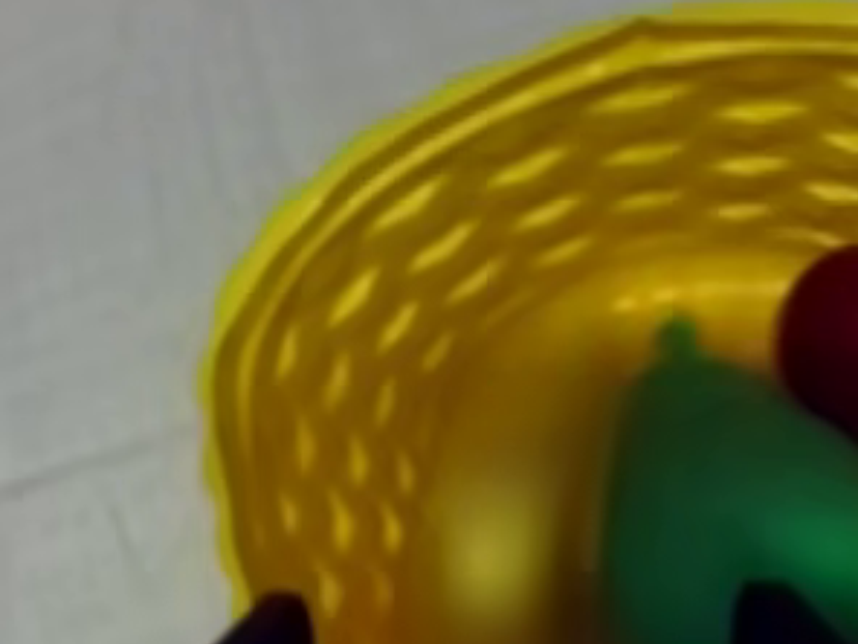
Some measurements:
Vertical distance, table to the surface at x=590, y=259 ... 2.0 centimeters
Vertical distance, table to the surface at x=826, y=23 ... 10.2 centimeters
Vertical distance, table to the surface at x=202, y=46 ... 0.0 centimeters
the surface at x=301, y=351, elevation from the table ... 8.5 centimeters
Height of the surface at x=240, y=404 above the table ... 10.4 centimeters
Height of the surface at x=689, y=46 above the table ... 9.6 centimeters
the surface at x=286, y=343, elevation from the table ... 9.2 centimeters
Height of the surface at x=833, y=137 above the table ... 5.9 centimeters
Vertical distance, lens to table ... 28.4 centimeters
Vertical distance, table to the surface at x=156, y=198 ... 0.0 centimeters
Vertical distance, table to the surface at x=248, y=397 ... 10.2 centimeters
